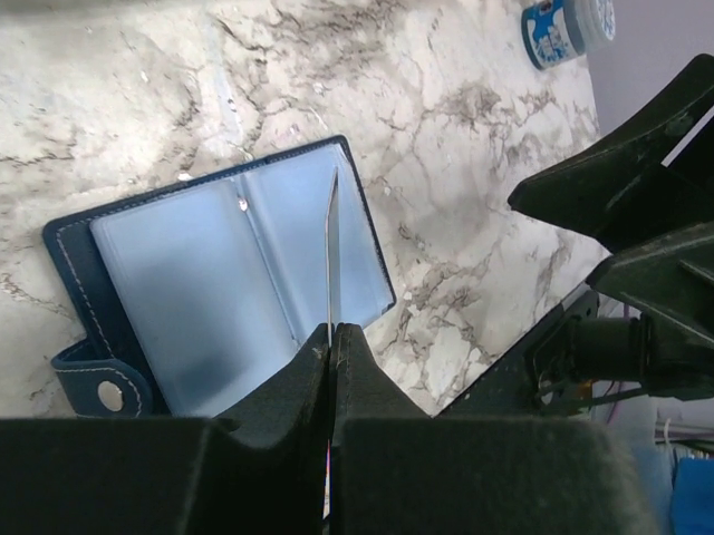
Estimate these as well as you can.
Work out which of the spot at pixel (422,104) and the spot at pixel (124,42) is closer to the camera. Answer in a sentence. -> The nearer to the camera, of the spot at pixel (422,104) and the spot at pixel (124,42), is the spot at pixel (124,42).
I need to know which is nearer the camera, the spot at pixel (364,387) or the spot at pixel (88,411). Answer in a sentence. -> Between the spot at pixel (364,387) and the spot at pixel (88,411), the one more in the foreground is the spot at pixel (364,387).
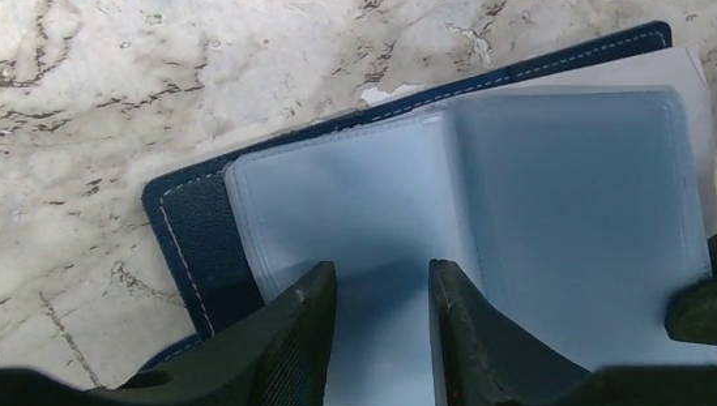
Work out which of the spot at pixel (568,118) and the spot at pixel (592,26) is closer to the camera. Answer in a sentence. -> The nearer to the camera, of the spot at pixel (568,118) and the spot at pixel (592,26), is the spot at pixel (568,118).
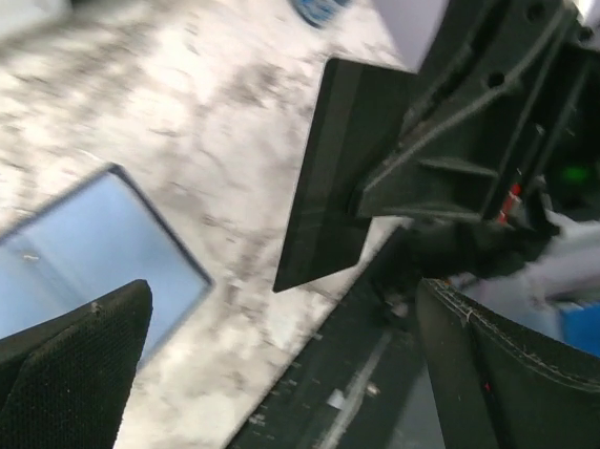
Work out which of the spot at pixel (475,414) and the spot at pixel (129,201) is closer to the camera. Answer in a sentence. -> The nearer to the camera, of the spot at pixel (475,414) and the spot at pixel (129,201), is the spot at pixel (475,414).
